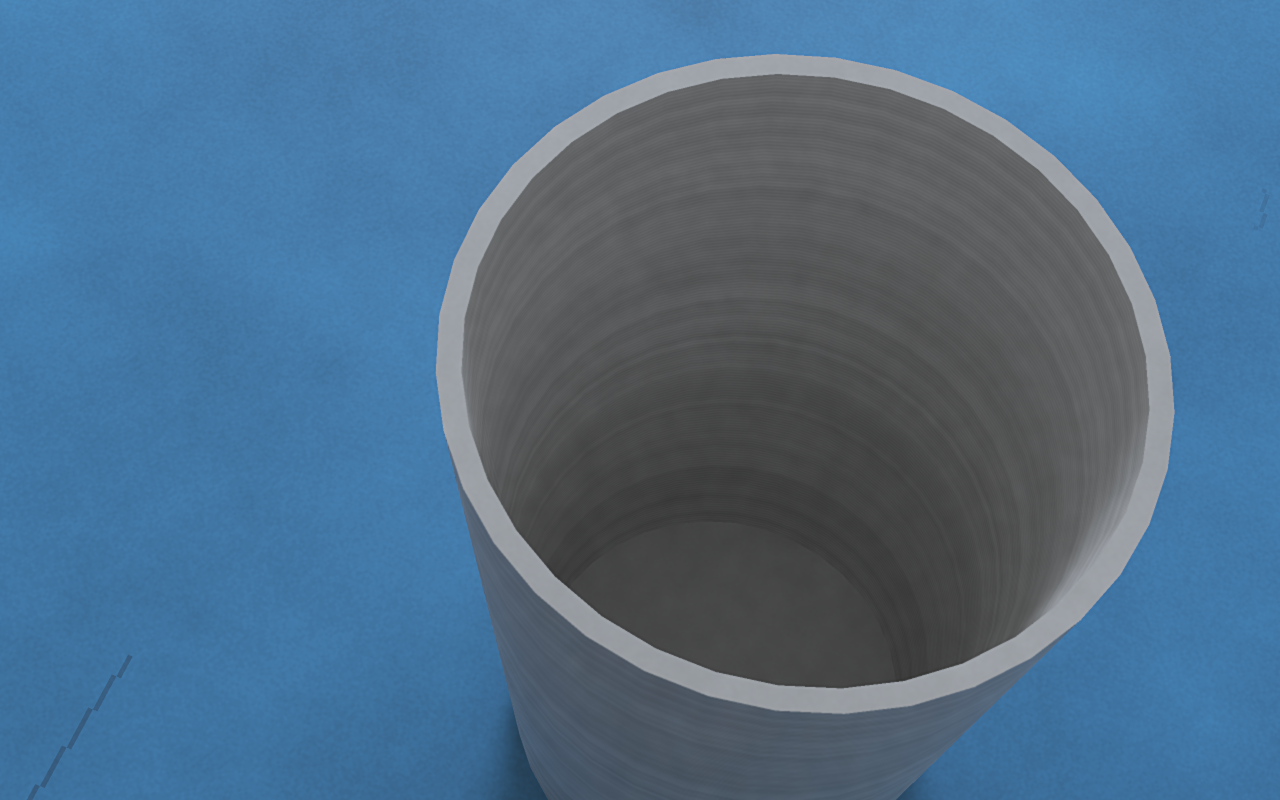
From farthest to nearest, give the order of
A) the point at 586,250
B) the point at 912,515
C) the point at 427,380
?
the point at 427,380 > the point at 912,515 > the point at 586,250

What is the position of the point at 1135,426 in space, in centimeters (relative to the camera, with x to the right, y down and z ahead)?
(6.0, 0.3, 32.8)

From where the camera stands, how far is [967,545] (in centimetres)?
38.8

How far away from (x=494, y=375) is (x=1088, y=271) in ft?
0.248

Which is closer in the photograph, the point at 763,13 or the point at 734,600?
the point at 734,600

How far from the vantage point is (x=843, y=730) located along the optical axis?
31.2 centimetres

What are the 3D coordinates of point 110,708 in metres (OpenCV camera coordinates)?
(-0.080, 0.047, 0.413)

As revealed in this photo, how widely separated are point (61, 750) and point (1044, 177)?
0.174 meters

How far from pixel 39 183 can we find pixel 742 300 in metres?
0.137

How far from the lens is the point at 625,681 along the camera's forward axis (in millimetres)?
313

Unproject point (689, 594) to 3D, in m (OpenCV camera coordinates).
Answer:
(0.008, 0.030, 0.424)

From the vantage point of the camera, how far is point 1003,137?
34.0 cm

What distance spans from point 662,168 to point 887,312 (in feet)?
0.143

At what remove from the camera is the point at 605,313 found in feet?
1.219

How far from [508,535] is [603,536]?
11.2 centimetres

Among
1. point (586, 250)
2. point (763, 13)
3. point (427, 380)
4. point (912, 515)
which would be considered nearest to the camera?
point (586, 250)

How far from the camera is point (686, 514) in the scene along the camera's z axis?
428mm

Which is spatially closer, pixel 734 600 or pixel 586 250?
pixel 586 250

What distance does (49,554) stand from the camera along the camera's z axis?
42.4 cm

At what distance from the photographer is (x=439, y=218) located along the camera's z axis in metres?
0.456

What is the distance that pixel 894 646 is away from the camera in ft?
1.379

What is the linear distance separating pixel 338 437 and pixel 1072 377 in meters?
0.136

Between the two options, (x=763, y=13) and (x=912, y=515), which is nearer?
(x=912, y=515)
